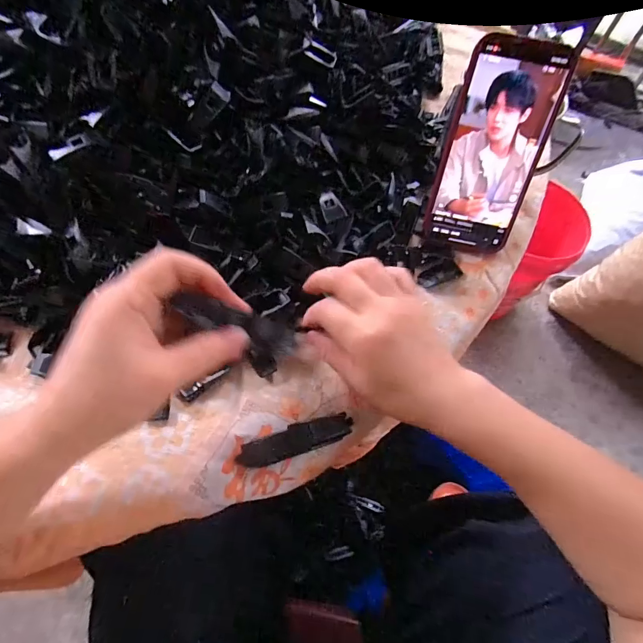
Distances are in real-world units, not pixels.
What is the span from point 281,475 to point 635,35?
1919mm

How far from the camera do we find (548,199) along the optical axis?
0.991 m

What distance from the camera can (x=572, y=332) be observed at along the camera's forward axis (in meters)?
1.127

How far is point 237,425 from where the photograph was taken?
0.900 feet

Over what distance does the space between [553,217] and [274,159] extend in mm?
941

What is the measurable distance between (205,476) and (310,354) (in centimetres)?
11.4

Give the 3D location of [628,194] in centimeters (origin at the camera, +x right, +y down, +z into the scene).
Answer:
(87.4, -36.2, 108.4)

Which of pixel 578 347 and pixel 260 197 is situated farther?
pixel 578 347

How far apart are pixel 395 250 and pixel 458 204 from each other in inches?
2.66

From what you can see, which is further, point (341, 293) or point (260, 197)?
point (260, 197)

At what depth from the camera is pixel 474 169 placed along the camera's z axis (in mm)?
324

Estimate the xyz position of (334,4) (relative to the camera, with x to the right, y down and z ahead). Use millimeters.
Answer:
(13, -321, 385)

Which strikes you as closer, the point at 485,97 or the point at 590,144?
the point at 485,97

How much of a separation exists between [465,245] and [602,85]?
67.47 inches

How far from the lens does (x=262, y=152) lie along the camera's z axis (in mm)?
318

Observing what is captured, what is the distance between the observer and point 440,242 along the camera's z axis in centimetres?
35.3

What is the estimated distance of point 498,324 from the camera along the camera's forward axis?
113.9 cm

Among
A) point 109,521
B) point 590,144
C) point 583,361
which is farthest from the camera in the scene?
point 590,144

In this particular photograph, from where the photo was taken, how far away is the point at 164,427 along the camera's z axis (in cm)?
26.9

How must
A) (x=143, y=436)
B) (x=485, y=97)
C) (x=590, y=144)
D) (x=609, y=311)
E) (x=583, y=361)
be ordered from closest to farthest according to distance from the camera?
(x=143, y=436)
(x=485, y=97)
(x=609, y=311)
(x=583, y=361)
(x=590, y=144)

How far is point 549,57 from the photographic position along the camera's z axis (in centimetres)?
28.2

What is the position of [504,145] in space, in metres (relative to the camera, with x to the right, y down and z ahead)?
(0.150, -0.144, 0.311)

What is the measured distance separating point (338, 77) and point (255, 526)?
89.3cm
